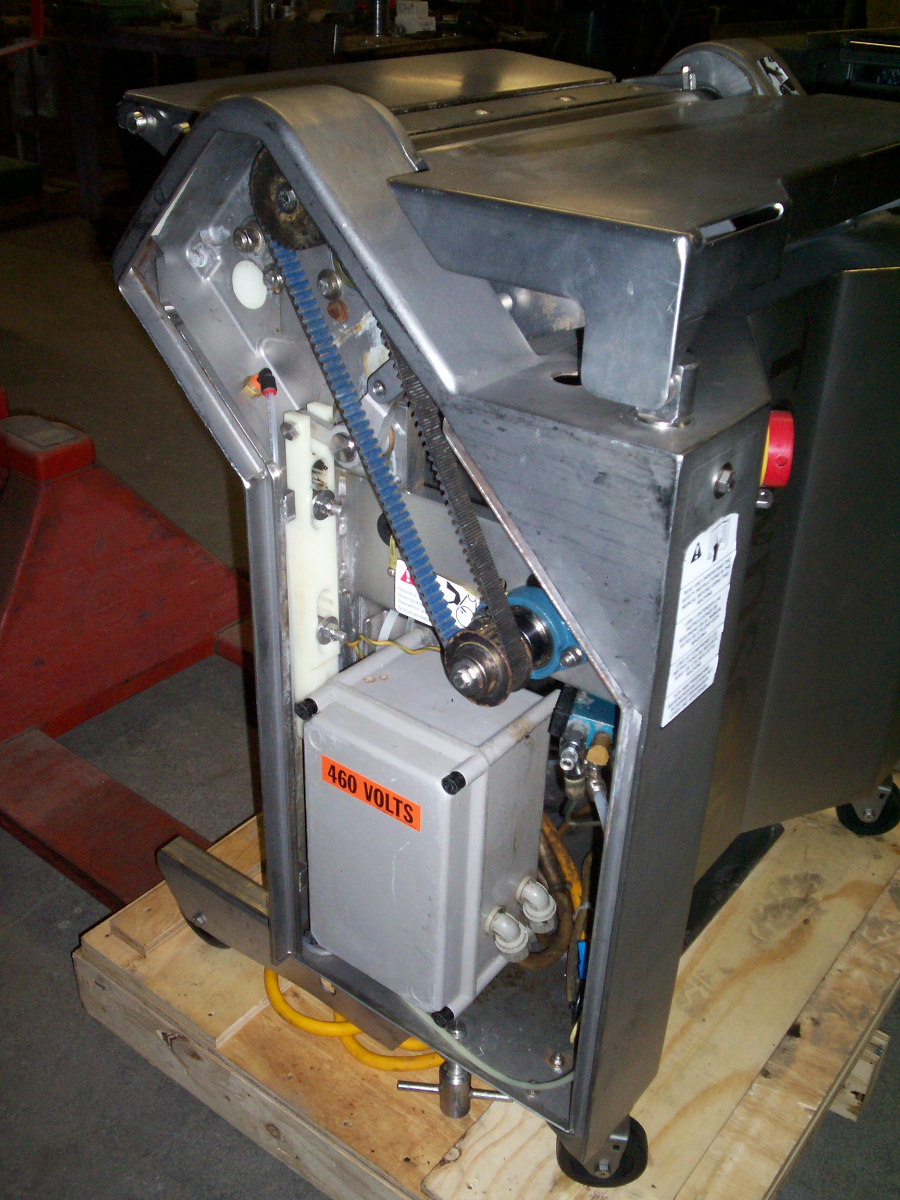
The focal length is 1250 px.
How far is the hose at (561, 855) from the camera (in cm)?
120.1
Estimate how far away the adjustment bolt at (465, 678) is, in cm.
98.6
